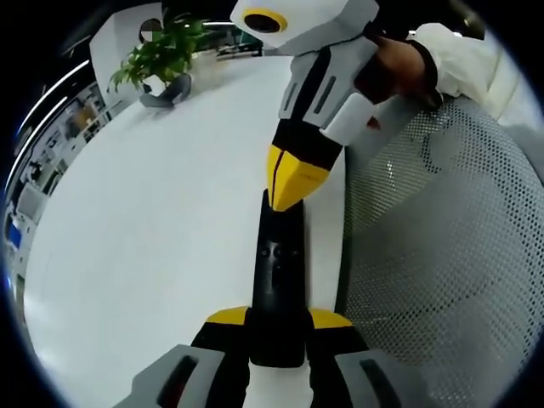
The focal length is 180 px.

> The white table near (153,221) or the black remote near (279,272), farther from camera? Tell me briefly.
The more distant is the white table.
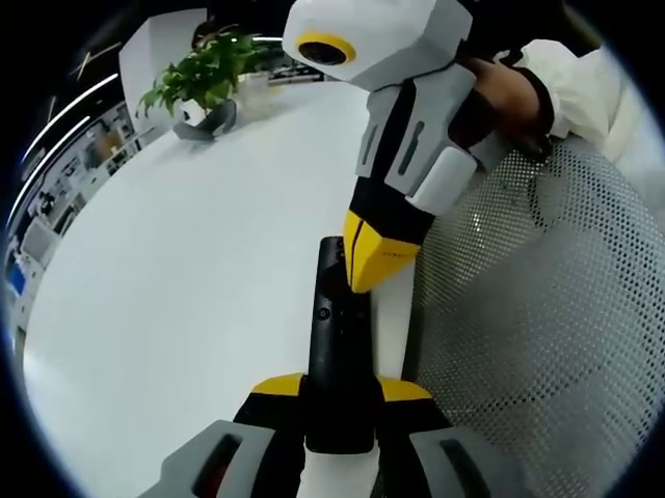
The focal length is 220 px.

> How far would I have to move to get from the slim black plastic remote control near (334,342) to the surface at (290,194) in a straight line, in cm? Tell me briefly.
~17.8 cm
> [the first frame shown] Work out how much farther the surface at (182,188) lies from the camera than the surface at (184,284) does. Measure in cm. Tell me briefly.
It's 6.1 cm deeper.
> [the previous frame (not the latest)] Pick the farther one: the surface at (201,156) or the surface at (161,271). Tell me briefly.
The surface at (201,156), I'd say.
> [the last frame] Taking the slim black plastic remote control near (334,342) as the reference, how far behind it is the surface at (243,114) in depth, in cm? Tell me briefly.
31.7 cm more distance.
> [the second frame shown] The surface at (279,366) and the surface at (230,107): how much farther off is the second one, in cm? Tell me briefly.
Looks like 26.6 cm.
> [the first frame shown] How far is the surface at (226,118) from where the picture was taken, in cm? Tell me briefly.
Somewhere near 28.8 cm.
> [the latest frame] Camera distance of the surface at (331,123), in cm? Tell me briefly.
Looks like 39.3 cm.
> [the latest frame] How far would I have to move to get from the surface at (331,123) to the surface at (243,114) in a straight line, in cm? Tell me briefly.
Around 26.0 cm.
